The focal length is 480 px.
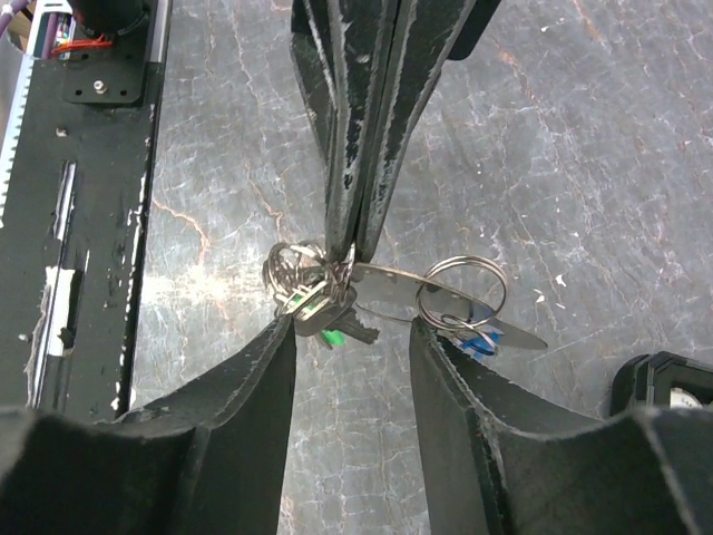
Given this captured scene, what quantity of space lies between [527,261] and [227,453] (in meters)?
0.383

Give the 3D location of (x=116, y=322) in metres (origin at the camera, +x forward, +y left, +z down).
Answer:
(0.383, 0.191, 0.044)

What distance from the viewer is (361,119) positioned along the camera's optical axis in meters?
0.116

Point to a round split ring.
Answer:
(461, 292)

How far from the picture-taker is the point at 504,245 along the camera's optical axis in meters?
0.415

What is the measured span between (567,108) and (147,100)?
1.299 feet

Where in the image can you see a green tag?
(334, 336)

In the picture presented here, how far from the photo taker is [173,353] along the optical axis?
1.238 feet

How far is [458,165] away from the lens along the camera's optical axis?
43.7 cm

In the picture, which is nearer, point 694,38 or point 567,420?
point 567,420

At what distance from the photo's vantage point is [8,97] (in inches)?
17.22

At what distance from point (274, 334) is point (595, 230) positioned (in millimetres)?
382

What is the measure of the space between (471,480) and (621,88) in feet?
1.687

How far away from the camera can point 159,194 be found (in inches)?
16.41

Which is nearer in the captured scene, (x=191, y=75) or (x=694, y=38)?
(x=191, y=75)

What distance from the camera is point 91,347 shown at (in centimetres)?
37.6

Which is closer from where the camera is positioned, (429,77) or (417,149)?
(429,77)

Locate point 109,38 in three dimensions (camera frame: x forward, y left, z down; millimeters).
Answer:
(447, 230, -213)

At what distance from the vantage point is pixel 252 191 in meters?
0.422
